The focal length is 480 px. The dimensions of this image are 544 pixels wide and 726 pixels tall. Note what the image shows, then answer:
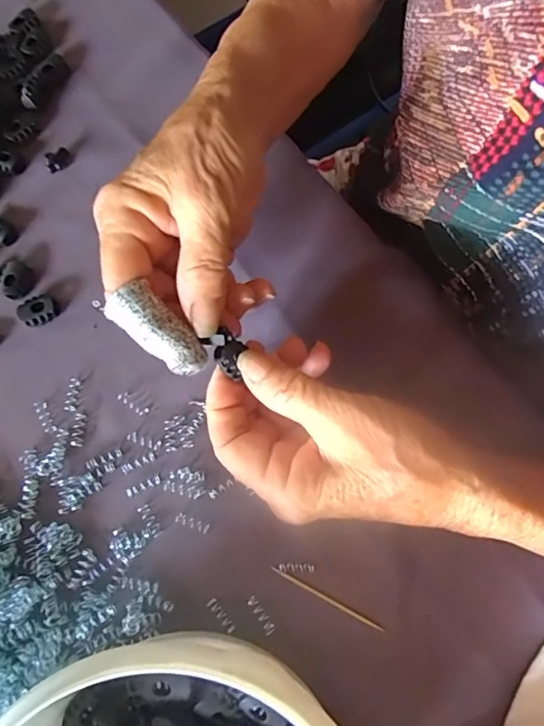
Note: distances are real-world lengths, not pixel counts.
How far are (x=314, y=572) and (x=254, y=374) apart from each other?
0.363 feet

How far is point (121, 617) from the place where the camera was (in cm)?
24.0

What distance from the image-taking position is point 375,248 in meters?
0.293

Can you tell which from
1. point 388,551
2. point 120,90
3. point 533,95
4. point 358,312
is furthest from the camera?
point 120,90

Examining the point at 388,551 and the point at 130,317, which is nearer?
the point at 130,317

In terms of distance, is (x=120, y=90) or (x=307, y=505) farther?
(x=120, y=90)

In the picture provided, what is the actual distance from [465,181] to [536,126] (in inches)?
1.59

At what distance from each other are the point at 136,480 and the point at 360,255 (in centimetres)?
18.2

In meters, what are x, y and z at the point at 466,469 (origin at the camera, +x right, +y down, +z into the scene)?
(0.081, 0.044, 0.200)

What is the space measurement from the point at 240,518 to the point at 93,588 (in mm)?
81

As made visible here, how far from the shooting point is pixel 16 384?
27.8cm

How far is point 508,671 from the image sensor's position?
23.5 cm

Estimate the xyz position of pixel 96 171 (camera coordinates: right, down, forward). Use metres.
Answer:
(-0.114, -0.124, 0.313)

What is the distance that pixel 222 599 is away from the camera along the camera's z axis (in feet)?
0.801

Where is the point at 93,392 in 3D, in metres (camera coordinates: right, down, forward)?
(-0.101, 0.017, 0.275)

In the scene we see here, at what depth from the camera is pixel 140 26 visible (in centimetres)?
33.6

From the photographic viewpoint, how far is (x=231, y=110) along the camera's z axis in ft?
0.722

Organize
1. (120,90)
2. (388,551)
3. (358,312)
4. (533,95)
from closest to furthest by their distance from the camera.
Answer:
(533,95), (388,551), (358,312), (120,90)

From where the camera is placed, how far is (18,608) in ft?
0.773

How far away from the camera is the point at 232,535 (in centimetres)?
25.6

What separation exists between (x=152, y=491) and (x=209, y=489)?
0.031 m
